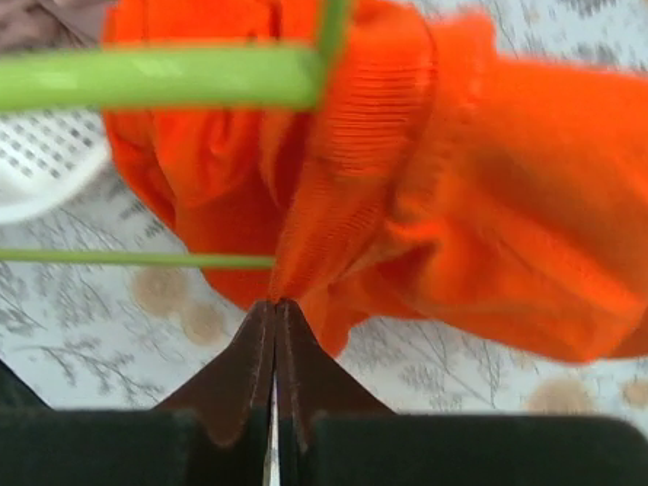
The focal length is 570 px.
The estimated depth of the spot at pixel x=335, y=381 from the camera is 0.092 m.
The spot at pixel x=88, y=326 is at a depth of 0.392 m.
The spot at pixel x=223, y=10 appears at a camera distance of 0.270 m.
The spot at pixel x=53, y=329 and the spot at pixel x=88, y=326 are 0.025 m apart.
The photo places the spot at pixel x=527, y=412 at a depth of 0.409 m.
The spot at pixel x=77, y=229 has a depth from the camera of 0.397 m.
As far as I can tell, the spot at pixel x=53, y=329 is 0.391 m from the camera.
